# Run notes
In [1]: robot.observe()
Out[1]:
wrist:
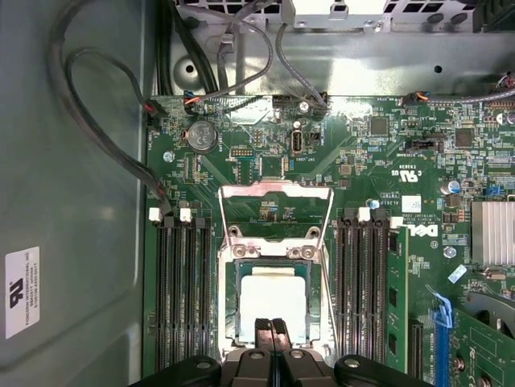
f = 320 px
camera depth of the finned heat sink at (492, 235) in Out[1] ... 8.1 inches
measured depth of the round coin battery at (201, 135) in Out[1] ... 8.6 inches
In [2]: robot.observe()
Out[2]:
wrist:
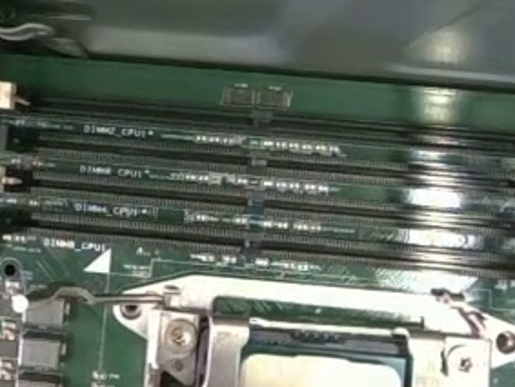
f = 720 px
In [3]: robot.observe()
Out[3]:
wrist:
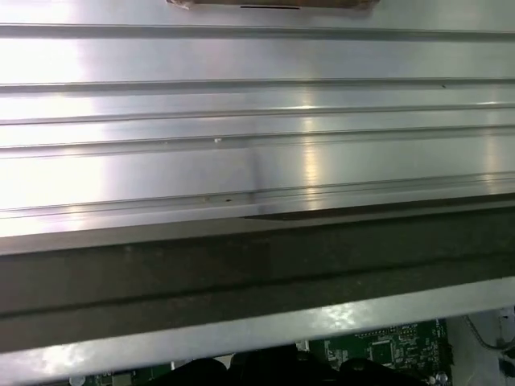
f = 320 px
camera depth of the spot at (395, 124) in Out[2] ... 7.5 inches
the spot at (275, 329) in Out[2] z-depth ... 7.3 inches
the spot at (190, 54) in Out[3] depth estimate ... 8.9 inches
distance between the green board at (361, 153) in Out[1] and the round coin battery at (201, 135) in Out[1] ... 4.4 inches
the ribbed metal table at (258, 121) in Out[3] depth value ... 9.3 inches
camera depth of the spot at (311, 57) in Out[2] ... 6.8 inches
